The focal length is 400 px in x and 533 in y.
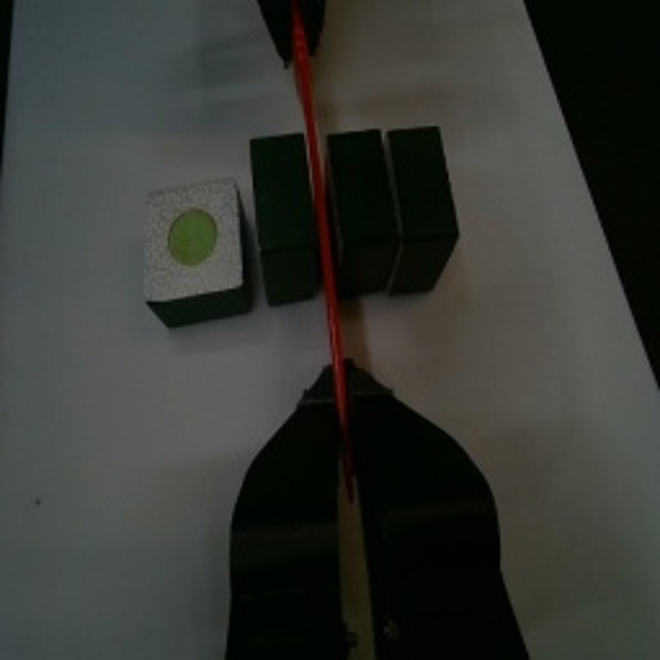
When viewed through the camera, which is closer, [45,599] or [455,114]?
[45,599]

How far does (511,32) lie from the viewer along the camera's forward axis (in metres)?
0.18

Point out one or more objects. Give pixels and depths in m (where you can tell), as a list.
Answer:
- sushi roll [354, 220]: 0.123 m
- red knife [315, 181]

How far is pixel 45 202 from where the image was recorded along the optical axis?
159mm

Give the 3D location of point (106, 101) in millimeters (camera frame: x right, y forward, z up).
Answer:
(-97, 170, 76)

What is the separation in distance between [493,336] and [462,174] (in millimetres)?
54

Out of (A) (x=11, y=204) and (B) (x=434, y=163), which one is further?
(A) (x=11, y=204)

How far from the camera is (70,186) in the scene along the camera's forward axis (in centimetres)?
16.1

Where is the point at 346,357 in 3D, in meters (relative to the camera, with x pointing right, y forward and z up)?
(0.006, 0.150, -0.006)

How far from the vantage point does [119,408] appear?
0.468ft

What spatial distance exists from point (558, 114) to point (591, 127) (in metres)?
0.01

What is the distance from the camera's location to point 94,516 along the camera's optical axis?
0.14 m

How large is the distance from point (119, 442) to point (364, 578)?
9.2cm

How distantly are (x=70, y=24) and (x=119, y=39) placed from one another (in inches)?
0.92

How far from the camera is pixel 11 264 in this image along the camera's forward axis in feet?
0.50

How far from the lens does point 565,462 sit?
5.69 inches

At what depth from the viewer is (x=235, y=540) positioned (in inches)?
2.82
